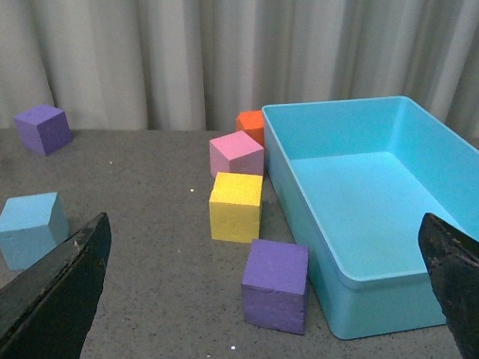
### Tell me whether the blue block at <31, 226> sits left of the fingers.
yep

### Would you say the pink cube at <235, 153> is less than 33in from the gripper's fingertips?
yep

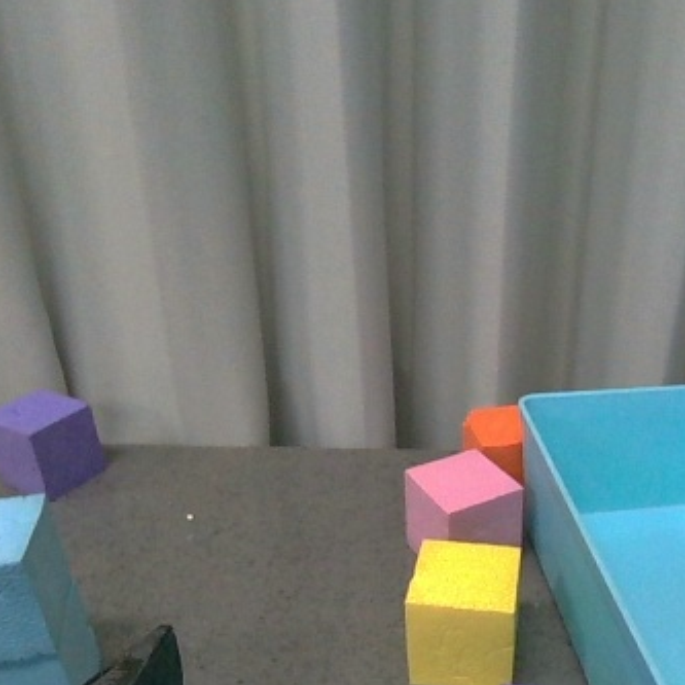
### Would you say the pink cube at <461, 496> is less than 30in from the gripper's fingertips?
yep

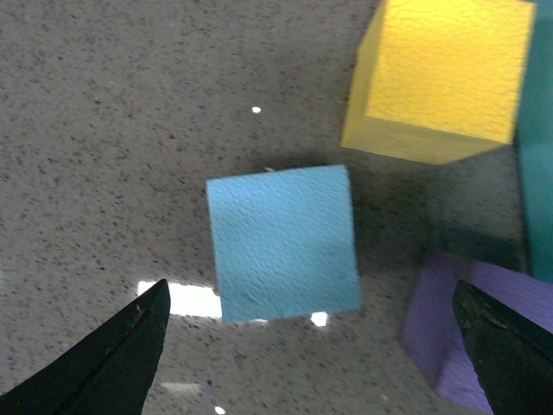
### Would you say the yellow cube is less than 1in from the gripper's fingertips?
nope

